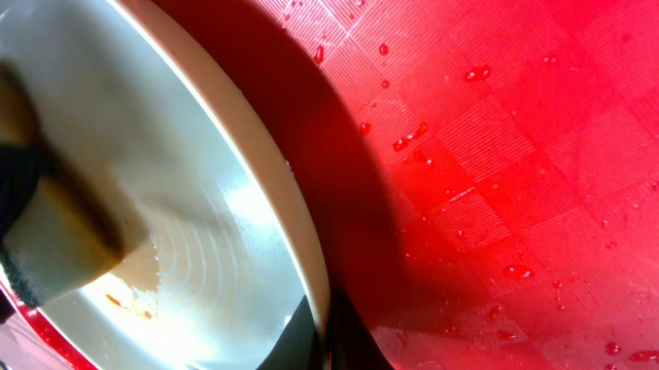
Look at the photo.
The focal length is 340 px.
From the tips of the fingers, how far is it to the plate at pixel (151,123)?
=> I'd put it at 2.8 in.
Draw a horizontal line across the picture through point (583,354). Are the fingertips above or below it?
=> In the picture, the fingertips are above point (583,354).
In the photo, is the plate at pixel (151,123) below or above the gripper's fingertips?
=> The plate at pixel (151,123) appears above the gripper's fingertips in the photo.
